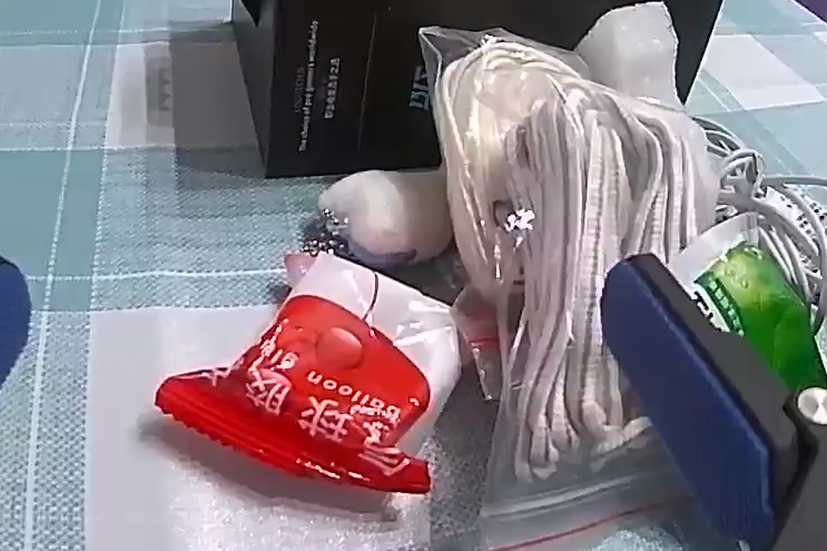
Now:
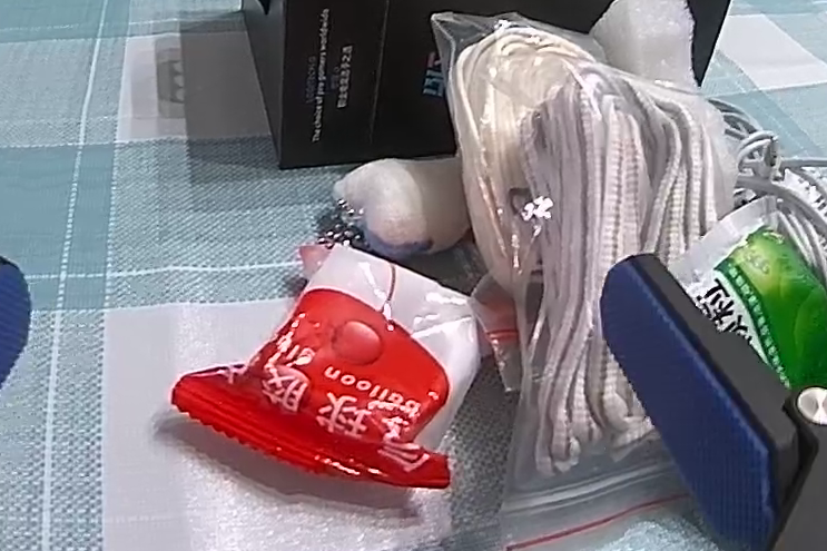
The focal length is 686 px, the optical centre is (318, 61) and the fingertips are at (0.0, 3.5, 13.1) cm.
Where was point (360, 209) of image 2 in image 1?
[344, 219]
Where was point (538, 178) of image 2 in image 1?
[520, 191]
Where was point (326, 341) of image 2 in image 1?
[309, 346]
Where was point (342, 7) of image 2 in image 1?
[331, 20]
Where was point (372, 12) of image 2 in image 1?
[360, 26]
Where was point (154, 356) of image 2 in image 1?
[138, 358]
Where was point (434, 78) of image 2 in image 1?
[420, 91]
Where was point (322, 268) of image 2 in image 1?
[306, 276]
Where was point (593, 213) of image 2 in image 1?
[575, 225]
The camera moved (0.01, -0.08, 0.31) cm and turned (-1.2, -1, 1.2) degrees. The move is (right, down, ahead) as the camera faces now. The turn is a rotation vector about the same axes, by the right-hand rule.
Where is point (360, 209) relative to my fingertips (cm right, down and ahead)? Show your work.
Match in image 1: (344, 219)
Lens distortion: small
Without the rotation = (344, 219) rotated by (1.2, 1, -1.2) degrees = (359, 203)
Disparity in y = 203 - 209 = -6 px, too small to triangulate
Depth by eye ≈ 19.0 cm
Right of the camera = (x - centre x) × depth / focal length = (360 - 318) × 19.0 / 686 = 1.2 cm
Down from the camera = (y - centre y) × depth / focal length = (209 - 61) × 19.0 / 686 = 4.1 cm
From the fingertips = (right, down, depth) - fingertips = (1.2, 4.1, 19.0) - (0.0, 3.5, 13.1) = (1.2, 0.6, 5.9) cm
Would the fingertips close on that exact spot? no
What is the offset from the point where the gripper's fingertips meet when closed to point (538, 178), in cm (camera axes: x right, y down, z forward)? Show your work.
Match in image 1: (520, 191)
Lens distortion: small
Without the rotation = (520, 191) rotated by (1.2, 1, -1.2) degrees = (535, 172)
Disparity in y = 172 - 178 = -6 px, too small to triangulate
Depth by eye ≈ 15.3 cm
Right of the camera ≈ 5.1 cm
Down from the camera ≈ 2.7 cm
From the fingertips = (right, down, depth) - fingertips = (5.1, 2.7, 15.3) - (0.0, 3.5, 13.1) = (5.1, -0.8, 2.2) cm
Would the fingertips close on that exact spot? no
